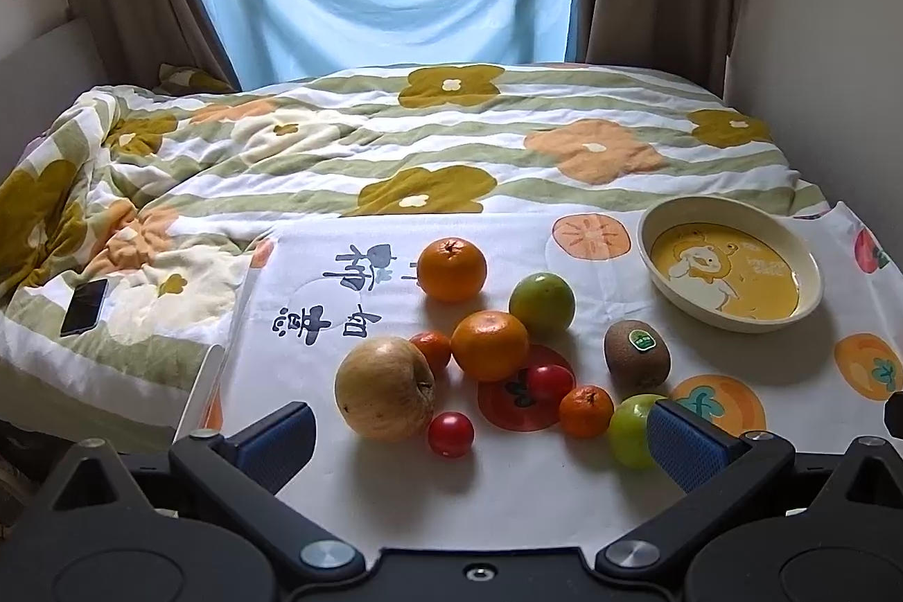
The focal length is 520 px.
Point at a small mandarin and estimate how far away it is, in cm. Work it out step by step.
Pixel: (585, 411)
Opposite edges: (586, 385), (586, 439)
Size in the image = 439 - 385 = 54 px
Real size: about 3.8 cm
Distance from the camera = focal length * real size / size in the image = 520 * 3.8 / 54 = 36.6 cm
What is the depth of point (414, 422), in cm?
32.8
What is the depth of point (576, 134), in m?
1.093
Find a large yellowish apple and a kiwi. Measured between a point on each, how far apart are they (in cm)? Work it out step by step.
Large yellowish apple: pixel (384, 388), depth: about 32.1 cm
Kiwi: pixel (637, 354), depth: about 37.0 cm
Difference across the image: about 17.8 cm
Depth difference = 37.0 - 32.1 = 4.9 cm
Total distance = sqrt(difference across the image^2 + depth difference^2) = sqrt(17.8^2 + 4.9^2) = 18.5 cm
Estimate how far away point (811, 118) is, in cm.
110.3
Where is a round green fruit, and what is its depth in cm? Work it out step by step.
Pixel: (542, 303)
Opposite edges: (522, 280), (567, 329)
Size in the image = sqrt((567 - 522)^2 + (329 - 280)^2) = 67 px
Real size: about 5.4 cm
Distance from the camera = focal length * real size / size in the image = 520 * 5.4 / 67 = 41.9 cm
